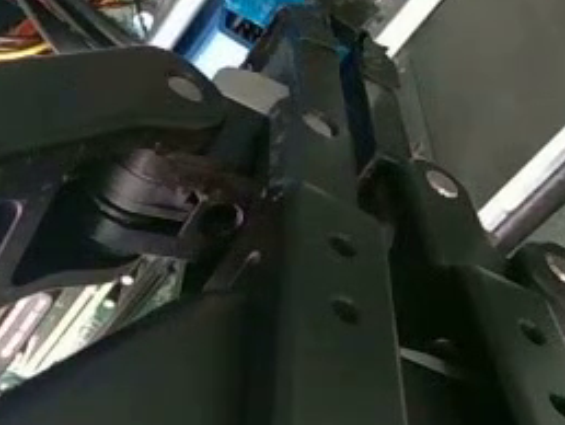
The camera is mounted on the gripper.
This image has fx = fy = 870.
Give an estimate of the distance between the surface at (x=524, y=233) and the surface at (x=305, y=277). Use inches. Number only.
4.6
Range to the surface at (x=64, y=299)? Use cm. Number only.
41.0
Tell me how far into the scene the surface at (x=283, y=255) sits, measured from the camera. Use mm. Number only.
86
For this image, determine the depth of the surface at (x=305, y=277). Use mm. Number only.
84
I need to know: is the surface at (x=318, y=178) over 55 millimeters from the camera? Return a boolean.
True
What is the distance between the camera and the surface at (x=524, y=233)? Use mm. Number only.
191
